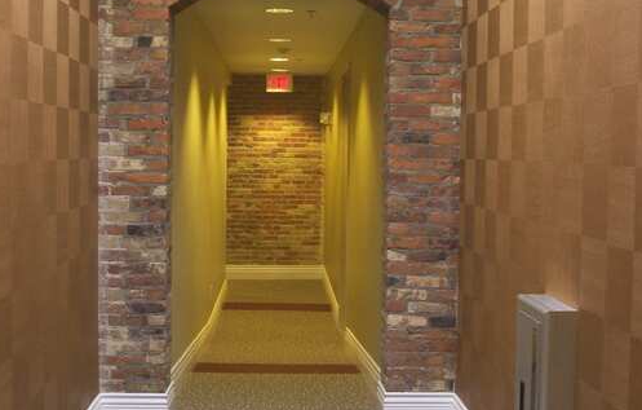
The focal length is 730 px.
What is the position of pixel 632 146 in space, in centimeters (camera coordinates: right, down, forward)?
(88, -17, 212)

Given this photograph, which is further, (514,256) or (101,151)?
(101,151)

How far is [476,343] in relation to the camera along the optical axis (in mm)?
3733

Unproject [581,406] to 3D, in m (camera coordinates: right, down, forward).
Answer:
(0.85, 0.66, 2.46)

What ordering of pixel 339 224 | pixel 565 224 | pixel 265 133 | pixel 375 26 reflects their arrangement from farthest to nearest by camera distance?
1. pixel 265 133
2. pixel 339 224
3. pixel 375 26
4. pixel 565 224

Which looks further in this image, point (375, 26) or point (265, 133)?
point (265, 133)

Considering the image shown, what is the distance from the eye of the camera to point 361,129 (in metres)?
5.88

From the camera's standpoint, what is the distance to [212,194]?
728 cm

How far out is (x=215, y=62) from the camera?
7.49 meters

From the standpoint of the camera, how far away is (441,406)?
4.14m

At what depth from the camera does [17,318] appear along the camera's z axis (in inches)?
106

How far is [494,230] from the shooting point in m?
3.44

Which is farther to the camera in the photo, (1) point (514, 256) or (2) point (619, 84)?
(1) point (514, 256)

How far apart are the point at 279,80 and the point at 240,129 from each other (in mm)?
1217

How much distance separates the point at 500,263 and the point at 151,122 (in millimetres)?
1973

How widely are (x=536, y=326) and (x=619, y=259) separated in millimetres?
474

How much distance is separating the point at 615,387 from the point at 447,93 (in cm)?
215

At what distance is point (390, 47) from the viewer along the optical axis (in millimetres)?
4017

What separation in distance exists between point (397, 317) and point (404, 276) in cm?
24

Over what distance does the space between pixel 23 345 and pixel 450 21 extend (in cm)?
270

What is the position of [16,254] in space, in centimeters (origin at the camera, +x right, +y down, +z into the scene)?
(-114, 18, 268)

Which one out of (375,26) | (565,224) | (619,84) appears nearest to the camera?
(619,84)

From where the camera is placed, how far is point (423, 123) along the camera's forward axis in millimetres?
4046
